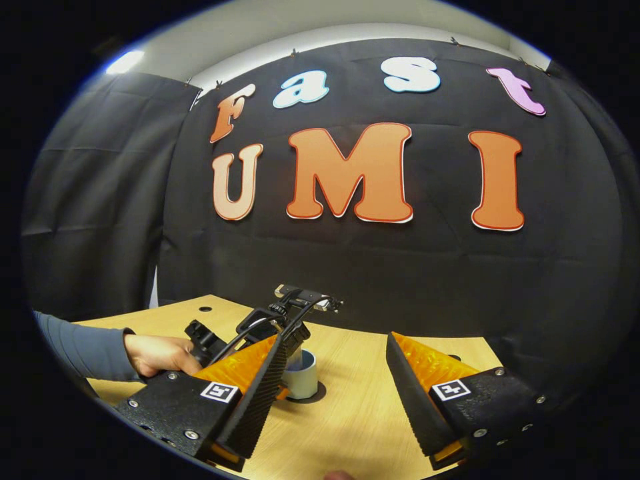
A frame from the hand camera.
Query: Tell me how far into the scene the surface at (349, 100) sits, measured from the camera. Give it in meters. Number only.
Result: 0.576
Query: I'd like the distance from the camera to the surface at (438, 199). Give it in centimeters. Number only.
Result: 48.8
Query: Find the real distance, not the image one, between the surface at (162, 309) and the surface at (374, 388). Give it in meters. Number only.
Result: 0.837
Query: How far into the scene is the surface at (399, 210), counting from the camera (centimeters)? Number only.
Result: 53.4
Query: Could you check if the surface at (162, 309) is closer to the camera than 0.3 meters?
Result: No.
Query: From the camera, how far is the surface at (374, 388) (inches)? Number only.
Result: 12.1
